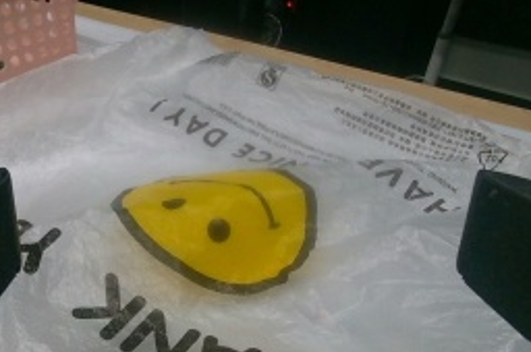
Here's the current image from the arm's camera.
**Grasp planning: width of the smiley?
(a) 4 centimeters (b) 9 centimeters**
(b) 9 centimeters

